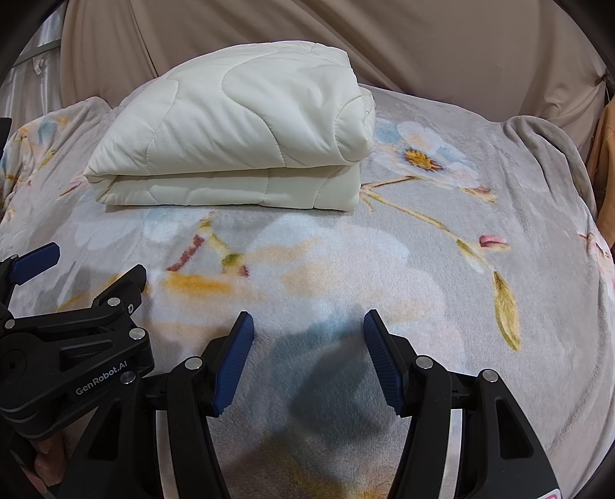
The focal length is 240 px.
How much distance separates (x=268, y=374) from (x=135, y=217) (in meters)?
0.179

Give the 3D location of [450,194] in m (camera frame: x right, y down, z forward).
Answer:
(0.154, -0.071, 0.216)

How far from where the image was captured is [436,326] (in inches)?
4.93

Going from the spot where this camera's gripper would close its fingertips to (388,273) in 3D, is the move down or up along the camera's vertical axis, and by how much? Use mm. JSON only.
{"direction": "up", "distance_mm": 27}

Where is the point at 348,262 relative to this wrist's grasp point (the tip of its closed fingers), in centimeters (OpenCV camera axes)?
(2.5, -3.5, 2.4)

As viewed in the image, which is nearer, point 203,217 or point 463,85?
point 203,217

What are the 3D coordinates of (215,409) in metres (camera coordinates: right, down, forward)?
(-0.029, 0.048, 0.061)

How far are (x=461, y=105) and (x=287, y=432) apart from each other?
2.224ft

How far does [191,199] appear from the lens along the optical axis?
6.72 inches

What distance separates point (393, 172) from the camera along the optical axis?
0.229m

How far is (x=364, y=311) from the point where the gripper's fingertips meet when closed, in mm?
32

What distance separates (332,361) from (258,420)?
0.047 m

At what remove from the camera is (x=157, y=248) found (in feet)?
0.495

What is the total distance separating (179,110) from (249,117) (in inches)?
2.23

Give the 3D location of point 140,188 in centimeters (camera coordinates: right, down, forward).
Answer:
(-14.5, -6.1, 16.2)

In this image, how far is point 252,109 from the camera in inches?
4.73

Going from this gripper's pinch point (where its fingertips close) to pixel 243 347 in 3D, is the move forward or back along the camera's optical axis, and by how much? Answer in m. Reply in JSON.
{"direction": "back", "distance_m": 0.029}

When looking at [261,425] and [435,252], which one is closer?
[261,425]

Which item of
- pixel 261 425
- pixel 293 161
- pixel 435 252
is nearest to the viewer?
pixel 261 425

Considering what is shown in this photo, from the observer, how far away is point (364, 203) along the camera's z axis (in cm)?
19.4

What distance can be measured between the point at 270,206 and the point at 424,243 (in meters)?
0.124

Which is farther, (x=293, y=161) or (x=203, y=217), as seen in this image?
(x=203, y=217)

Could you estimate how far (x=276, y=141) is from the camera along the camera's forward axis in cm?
12.6

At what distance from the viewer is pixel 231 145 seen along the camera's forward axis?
12.8 cm

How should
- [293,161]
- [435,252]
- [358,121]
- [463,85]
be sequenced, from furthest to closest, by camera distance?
[463,85]
[435,252]
[293,161]
[358,121]

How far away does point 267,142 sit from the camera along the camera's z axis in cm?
12.6

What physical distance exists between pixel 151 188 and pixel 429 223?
9.40 inches
